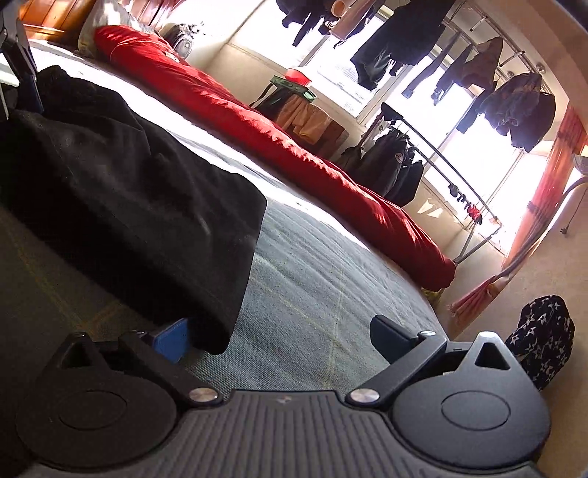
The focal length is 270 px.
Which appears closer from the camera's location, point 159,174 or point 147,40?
point 159,174

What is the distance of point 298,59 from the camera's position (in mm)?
2105

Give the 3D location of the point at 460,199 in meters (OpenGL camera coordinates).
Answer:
(1.658, 0.512, -2.213)

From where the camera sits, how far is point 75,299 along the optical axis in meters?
0.125

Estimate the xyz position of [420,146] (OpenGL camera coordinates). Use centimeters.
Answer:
(122.3, 97.5, -216.9)

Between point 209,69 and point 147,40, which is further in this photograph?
point 209,69

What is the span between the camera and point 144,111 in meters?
0.488

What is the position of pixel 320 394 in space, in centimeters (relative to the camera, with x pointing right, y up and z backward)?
(0.8, -3.4, -5.9)

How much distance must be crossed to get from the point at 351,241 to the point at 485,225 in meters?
2.224

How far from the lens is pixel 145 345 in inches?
3.07

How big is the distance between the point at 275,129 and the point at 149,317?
866 millimetres

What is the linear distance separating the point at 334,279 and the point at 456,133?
2.726m

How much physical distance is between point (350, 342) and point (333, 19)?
2398 millimetres

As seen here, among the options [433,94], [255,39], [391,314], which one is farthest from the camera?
[255,39]

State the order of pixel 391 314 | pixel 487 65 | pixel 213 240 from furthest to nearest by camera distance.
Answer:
1. pixel 487 65
2. pixel 391 314
3. pixel 213 240

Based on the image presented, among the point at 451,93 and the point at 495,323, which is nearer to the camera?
the point at 495,323

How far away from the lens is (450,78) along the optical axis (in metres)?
1.545

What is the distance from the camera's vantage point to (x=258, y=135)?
31.18 inches

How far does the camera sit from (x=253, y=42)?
208.4 cm

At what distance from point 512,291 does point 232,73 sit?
9.649 ft

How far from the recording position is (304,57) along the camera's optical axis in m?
2.090

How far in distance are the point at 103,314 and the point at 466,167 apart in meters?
3.087

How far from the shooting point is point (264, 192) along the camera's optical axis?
54.3 centimetres
